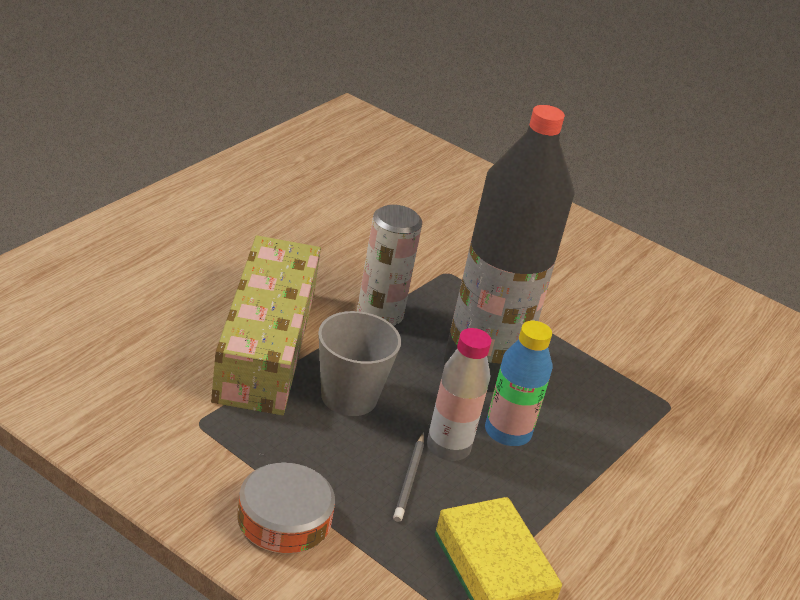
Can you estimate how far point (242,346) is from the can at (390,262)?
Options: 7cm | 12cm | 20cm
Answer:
20cm
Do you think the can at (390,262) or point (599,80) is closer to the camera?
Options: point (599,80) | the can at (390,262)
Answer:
the can at (390,262)
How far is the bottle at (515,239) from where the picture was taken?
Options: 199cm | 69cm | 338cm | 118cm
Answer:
118cm
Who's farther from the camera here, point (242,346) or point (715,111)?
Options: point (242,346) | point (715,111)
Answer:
point (715,111)
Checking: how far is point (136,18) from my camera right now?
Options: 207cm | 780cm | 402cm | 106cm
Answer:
402cm
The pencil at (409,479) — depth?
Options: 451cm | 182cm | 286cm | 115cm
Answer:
115cm
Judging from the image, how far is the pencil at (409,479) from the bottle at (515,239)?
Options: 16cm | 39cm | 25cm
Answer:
25cm
